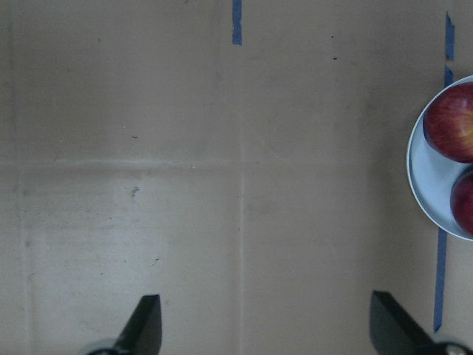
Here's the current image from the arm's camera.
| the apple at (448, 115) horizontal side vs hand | right |
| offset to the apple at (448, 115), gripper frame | right by 18.3 cm, up by 10.0 cm and forward by 17.0 cm |
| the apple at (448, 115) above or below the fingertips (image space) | above |
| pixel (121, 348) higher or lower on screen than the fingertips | lower |
